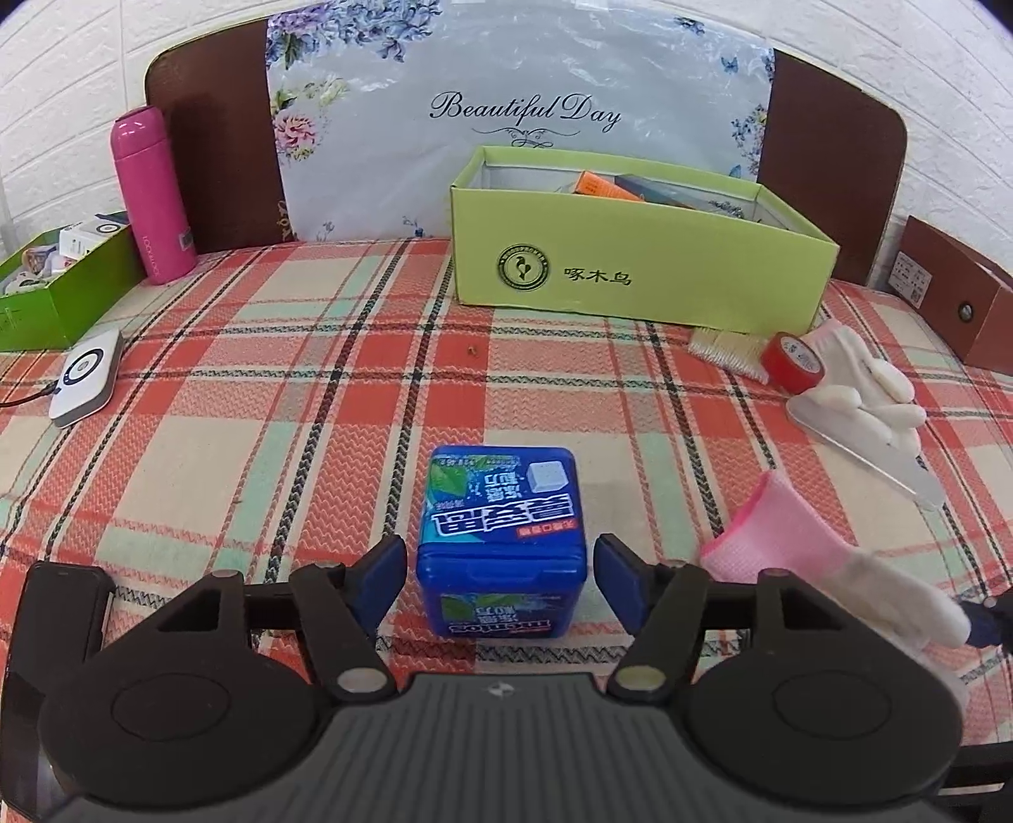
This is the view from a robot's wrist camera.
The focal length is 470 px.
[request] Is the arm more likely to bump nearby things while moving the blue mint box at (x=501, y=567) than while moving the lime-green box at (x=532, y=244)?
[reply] no
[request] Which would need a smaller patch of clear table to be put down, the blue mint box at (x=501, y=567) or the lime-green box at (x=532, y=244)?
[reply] the blue mint box
